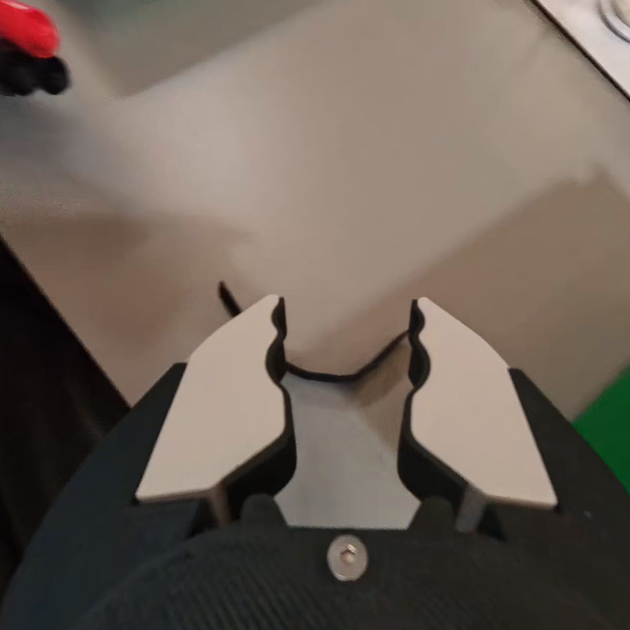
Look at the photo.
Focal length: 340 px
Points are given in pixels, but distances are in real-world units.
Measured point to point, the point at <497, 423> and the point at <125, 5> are 36.4 centimeters apart.
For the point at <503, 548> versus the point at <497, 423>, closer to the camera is the point at <503, 548>.
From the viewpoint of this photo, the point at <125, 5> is 27.1 centimeters away.
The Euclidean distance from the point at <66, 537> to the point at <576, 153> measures 37.6 centimeters.
